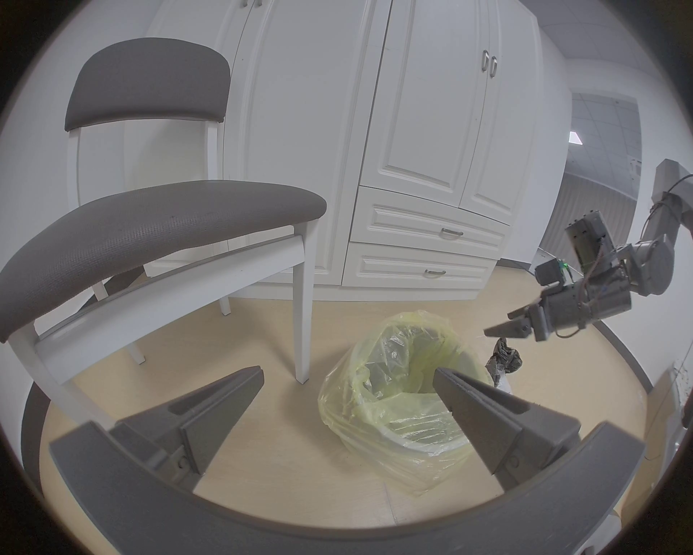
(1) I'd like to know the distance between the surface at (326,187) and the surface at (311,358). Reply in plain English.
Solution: I'd say 49.7 cm.
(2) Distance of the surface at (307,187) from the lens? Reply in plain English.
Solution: Close to 50.3 cm.
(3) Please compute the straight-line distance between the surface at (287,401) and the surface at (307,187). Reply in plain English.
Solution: Best guess: 56.9 cm.
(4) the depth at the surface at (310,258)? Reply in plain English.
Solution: The depth is 27.0 cm.
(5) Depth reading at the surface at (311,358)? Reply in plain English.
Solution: The surface at (311,358) sits about 51.0 cm away.
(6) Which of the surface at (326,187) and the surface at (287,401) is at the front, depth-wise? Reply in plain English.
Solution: the surface at (287,401)
